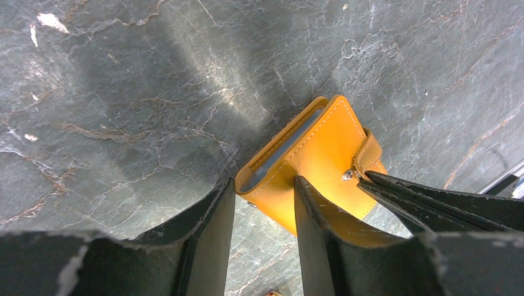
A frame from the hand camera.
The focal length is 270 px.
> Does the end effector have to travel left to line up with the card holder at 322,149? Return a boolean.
false
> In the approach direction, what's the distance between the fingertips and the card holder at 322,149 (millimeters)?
13 millimeters
